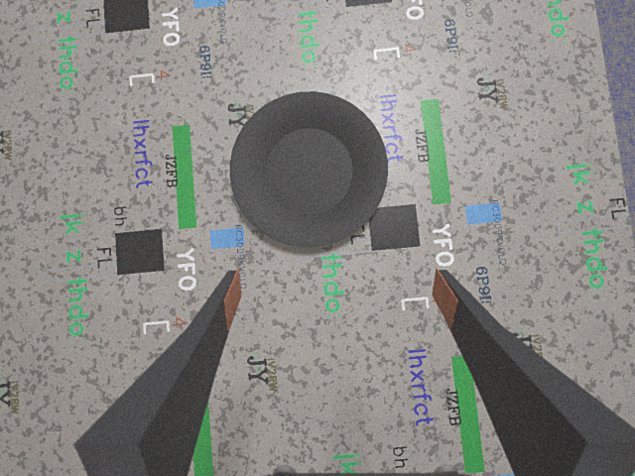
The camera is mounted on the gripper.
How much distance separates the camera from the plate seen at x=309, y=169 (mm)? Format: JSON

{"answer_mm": 398}

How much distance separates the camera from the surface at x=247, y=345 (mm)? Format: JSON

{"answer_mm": 389}

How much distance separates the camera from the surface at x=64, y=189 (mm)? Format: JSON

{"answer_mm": 408}

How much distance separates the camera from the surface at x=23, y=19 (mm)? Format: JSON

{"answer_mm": 425}

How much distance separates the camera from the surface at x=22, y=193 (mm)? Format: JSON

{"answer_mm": 409}

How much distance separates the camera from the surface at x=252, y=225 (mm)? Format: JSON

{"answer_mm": 399}

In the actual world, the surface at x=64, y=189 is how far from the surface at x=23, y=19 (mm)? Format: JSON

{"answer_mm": 224}

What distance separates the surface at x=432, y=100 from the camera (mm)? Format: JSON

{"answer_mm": 404}

